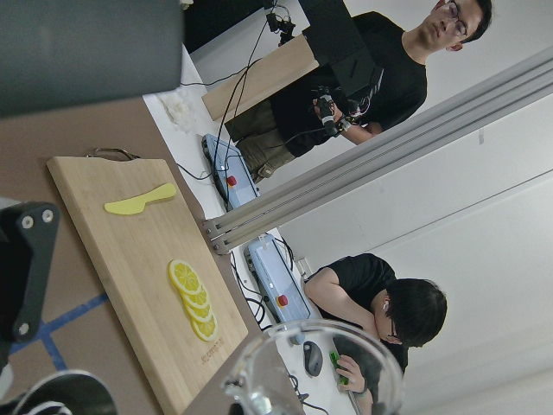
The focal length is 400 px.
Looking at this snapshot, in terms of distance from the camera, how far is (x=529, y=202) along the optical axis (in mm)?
2338

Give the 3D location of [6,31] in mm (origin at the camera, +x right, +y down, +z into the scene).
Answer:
(-42, -27, 61)

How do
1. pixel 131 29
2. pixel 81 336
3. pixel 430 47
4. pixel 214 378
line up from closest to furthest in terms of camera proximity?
pixel 131 29 → pixel 81 336 → pixel 214 378 → pixel 430 47

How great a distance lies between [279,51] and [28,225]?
4.021 ft

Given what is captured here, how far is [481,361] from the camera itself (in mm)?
2520

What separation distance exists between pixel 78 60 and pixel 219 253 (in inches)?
25.91

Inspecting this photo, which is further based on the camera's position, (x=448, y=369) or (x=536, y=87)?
(x=448, y=369)

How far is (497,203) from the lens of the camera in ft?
7.80

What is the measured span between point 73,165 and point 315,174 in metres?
0.36

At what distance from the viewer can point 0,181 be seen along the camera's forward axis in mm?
402

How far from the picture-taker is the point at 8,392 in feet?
1.05

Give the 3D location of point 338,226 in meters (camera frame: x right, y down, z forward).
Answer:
(0.400, 0.137, 2.629)

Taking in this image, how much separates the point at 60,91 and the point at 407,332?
4.457 feet

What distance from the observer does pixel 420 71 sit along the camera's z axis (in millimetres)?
1628

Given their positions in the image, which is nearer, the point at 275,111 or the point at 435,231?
the point at 275,111

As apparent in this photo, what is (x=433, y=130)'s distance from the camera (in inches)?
24.12

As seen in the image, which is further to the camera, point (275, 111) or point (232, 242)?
point (275, 111)

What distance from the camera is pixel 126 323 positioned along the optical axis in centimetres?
45.3

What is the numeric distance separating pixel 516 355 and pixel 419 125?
2402 mm

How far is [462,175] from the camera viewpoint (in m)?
2.40

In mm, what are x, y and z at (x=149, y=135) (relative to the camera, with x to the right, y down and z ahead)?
(-227, -126, 710)

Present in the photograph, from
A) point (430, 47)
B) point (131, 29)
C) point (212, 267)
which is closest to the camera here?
point (131, 29)

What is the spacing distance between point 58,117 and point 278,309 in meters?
0.72
